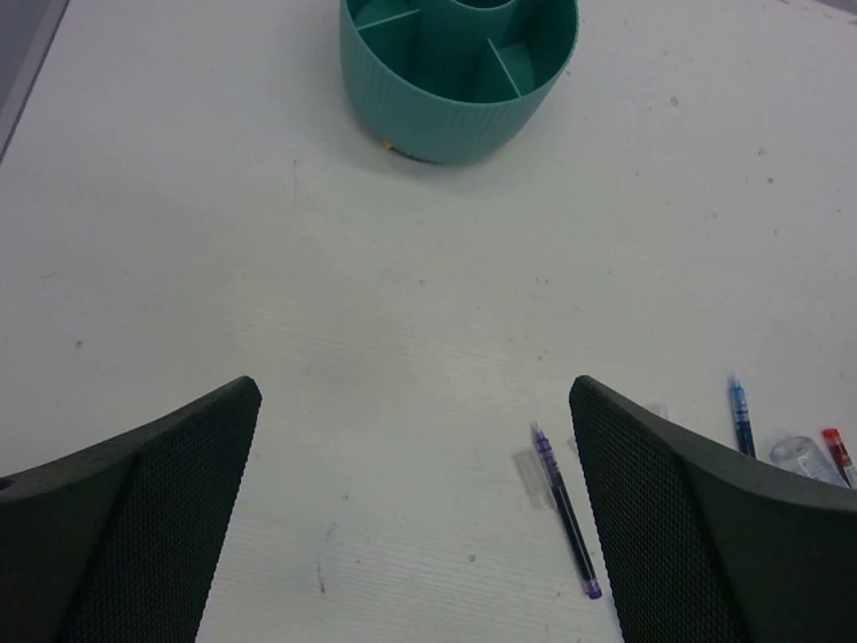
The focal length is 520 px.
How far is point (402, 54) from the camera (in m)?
0.329
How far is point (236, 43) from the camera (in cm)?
38.1
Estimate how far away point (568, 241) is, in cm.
40.2
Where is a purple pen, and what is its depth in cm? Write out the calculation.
Pixel: (565, 509)
Endpoints: (535, 425), (596, 598)
Apparent size = √((596 − 535)² + (598 − 425)²) = 183 px
Real size ≈ 12.0 cm
Distance = focal length × real size ÷ apparent size = 520 × 12.0 ÷ 183 = 34.1 cm
